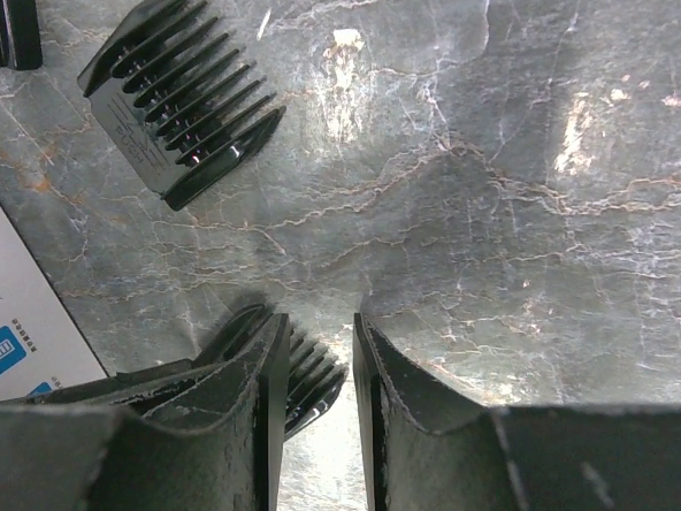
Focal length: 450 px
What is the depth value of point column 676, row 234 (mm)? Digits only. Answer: 110
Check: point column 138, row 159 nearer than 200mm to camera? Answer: Yes
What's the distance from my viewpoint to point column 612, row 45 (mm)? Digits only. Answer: 97
